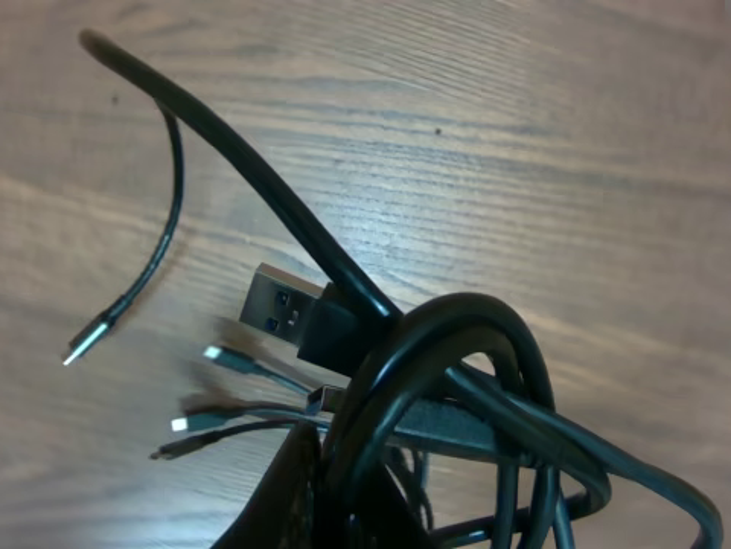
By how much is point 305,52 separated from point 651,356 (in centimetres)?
31.1

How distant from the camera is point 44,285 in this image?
283 millimetres

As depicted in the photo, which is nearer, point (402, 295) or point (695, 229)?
point (402, 295)

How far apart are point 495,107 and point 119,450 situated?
1.061 ft

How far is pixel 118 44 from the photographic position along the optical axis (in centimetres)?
29.0

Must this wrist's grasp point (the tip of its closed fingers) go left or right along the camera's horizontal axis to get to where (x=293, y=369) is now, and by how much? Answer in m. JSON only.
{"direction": "left", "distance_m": 0.039}

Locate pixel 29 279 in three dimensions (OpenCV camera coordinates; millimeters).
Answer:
(-200, 3, 281)

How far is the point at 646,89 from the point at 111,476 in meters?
0.435

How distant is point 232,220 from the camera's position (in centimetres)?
30.3

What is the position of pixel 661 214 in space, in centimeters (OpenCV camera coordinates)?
(20.6, -4.2, 35.5)

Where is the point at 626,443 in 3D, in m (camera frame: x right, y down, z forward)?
(0.180, 0.116, 0.350)

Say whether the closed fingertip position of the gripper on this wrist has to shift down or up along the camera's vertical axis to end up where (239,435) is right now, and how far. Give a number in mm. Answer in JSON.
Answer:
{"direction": "down", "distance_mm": 66}

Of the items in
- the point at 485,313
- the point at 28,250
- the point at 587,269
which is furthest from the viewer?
the point at 587,269

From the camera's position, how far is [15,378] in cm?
28.0

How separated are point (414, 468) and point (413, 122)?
22.3 cm

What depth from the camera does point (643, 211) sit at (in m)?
0.353

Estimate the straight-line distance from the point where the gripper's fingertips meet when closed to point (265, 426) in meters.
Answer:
0.227

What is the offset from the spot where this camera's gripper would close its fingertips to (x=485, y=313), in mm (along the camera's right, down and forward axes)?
(25, -28, -16)

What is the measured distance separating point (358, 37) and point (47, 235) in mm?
228

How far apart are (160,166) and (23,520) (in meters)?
0.227

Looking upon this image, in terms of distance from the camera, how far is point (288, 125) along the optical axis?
0.309 meters

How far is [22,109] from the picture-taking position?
28.1 centimetres

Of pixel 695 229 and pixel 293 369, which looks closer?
pixel 293 369

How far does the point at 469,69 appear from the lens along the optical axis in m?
0.331

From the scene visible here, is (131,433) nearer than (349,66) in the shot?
Yes

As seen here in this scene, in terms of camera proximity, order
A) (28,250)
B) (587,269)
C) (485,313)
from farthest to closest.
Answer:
1. (587,269)
2. (28,250)
3. (485,313)

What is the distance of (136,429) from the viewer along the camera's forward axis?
29.2 cm
